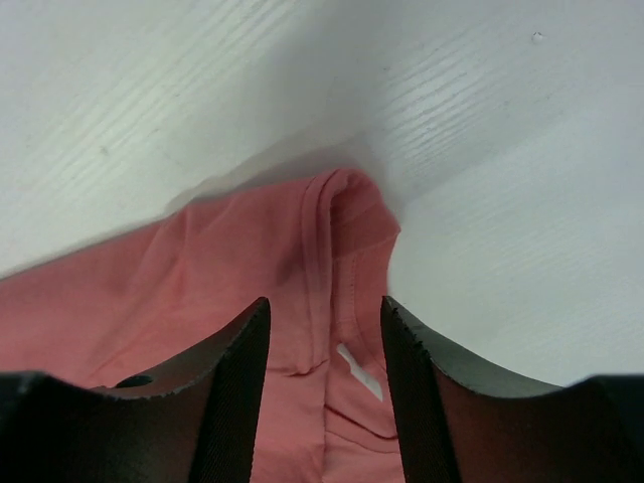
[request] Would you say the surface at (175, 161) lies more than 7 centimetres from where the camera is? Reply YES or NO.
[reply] YES
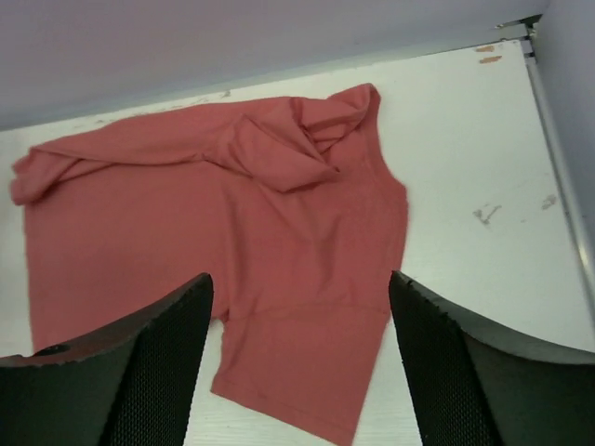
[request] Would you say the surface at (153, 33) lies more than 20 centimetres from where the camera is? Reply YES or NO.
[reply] YES
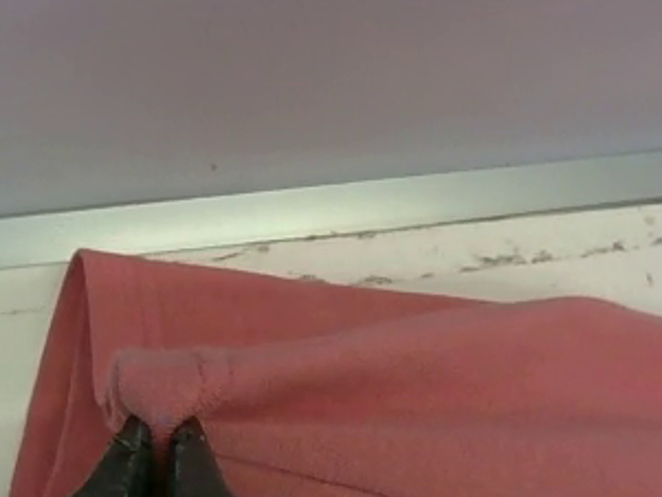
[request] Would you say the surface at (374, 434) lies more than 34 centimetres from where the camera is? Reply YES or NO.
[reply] NO
